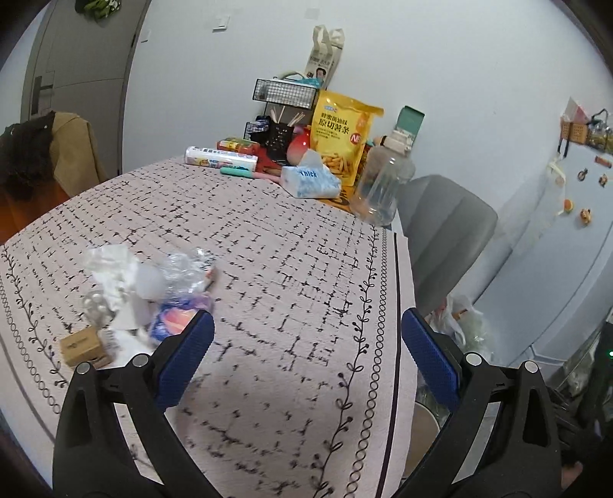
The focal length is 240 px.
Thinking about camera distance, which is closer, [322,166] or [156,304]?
[156,304]

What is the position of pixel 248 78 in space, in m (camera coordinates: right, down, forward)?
(-0.273, -0.794, 0.893)

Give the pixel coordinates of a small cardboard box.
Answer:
(81, 346)

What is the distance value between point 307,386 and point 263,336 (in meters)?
0.071

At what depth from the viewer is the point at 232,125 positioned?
1.026m

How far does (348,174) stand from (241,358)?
2.134 ft

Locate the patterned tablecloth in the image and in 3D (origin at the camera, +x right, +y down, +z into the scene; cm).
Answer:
[268,268], at (-5.2, 3.2, 32.6)

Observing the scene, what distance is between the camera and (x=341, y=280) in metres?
0.353

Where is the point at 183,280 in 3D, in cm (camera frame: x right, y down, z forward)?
(-12.9, 3.7, 22.2)

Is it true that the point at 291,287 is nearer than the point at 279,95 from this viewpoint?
Yes

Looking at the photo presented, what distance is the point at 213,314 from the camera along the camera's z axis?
23.9cm

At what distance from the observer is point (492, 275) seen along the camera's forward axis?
0.971 metres

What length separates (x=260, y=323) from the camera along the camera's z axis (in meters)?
0.248

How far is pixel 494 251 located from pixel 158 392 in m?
1.323

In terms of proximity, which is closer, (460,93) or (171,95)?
(460,93)

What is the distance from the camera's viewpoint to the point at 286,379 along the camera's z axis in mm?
201

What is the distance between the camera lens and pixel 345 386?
0.685 ft

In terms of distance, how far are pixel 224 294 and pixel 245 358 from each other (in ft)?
0.286

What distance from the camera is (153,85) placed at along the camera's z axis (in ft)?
3.301
